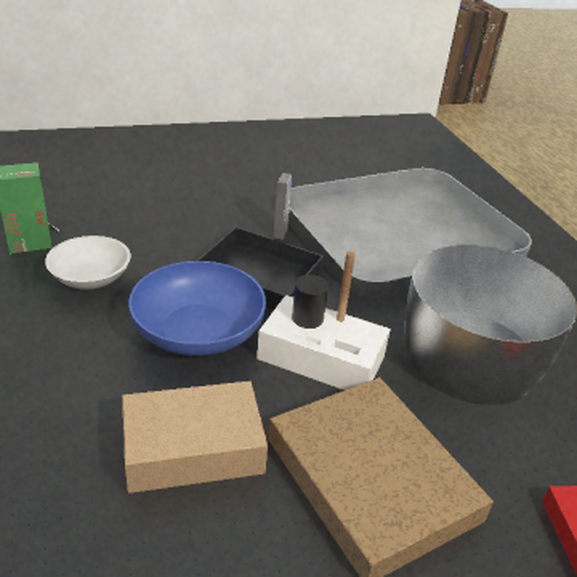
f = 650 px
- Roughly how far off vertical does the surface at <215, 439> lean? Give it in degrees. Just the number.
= 90
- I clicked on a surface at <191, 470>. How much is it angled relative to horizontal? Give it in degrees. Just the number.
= 90
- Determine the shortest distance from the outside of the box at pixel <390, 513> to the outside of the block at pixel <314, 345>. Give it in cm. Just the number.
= 0.4
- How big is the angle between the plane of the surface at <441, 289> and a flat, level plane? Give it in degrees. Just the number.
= 82
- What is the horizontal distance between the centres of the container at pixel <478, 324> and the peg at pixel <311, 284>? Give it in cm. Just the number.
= 15.0
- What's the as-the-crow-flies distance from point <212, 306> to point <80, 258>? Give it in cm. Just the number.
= 14.9
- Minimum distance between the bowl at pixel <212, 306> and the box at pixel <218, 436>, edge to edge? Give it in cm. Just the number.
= 4.4
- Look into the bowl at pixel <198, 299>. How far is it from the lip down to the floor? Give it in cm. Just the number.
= 3.1
